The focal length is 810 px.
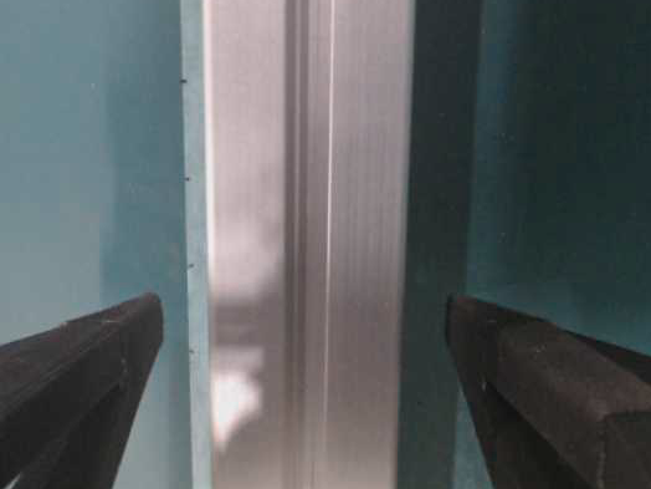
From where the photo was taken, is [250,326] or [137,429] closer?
[250,326]

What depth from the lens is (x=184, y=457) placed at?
18.3 centimetres

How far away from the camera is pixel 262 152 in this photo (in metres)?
0.109

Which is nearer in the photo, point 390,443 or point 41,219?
point 390,443

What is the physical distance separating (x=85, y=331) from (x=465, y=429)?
0.098m

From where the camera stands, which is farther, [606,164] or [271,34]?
[606,164]

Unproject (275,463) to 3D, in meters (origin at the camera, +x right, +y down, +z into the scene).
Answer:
(-0.007, 0.032, 0.116)

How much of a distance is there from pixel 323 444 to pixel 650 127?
0.324 feet

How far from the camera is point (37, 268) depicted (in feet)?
0.556

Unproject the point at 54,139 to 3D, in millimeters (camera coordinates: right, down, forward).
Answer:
(-55, -21, 164)

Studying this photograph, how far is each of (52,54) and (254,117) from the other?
0.072 m

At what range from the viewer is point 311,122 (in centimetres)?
11.0

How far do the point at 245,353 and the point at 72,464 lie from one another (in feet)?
0.103

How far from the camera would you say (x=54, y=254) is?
16.9 cm

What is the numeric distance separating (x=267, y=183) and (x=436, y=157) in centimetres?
6.8

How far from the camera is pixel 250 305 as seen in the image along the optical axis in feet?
0.365

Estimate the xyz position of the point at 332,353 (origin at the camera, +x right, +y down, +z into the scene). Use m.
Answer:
(0.001, 0.016, 0.116)

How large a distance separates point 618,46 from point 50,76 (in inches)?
4.47

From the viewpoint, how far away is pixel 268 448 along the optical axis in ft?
0.378

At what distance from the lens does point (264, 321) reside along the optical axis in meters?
0.112

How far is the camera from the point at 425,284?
175 mm
